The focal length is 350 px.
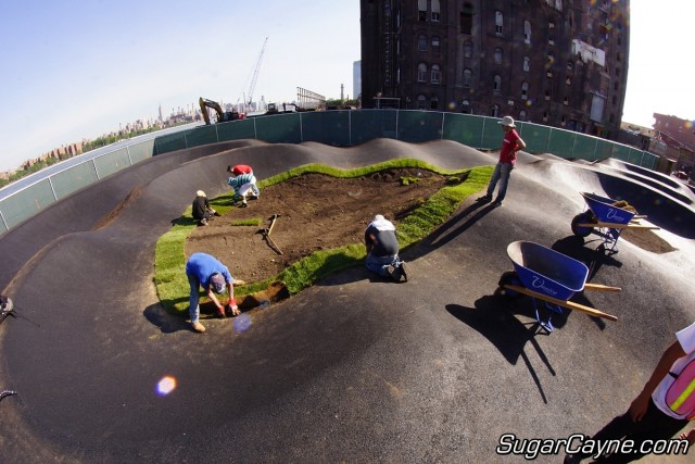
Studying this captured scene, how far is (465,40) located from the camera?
1797 inches

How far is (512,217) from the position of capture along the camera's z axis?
34.3 feet

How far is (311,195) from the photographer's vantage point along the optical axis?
16.5 metres

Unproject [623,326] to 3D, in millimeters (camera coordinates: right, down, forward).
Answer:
(5936, 2029, 7480)

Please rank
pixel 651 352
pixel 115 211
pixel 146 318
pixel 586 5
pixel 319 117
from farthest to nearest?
pixel 586 5 > pixel 319 117 > pixel 115 211 > pixel 146 318 > pixel 651 352

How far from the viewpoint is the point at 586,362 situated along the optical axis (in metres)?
6.54

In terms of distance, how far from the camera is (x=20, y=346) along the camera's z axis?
7.00 meters

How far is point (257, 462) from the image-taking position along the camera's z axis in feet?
15.6

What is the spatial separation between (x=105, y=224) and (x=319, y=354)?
1208 cm

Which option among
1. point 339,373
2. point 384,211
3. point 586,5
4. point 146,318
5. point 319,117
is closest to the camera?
point 339,373

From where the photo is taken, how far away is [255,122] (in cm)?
2542

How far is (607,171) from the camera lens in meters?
20.4

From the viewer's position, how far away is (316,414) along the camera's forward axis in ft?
17.2

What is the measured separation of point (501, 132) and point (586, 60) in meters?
47.4

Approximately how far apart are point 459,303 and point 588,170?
52.3 ft

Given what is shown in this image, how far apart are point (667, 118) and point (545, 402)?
103737 mm

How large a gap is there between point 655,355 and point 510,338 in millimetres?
3152

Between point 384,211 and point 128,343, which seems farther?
point 384,211

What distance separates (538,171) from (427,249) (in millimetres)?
10768

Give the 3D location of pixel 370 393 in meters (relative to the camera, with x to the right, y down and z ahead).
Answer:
(0.36, 2.50, 5.39)

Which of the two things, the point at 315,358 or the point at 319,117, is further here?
the point at 319,117

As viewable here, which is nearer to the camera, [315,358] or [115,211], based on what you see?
[315,358]

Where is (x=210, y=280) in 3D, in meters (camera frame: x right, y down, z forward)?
(-2.95, 1.05, 7.48)
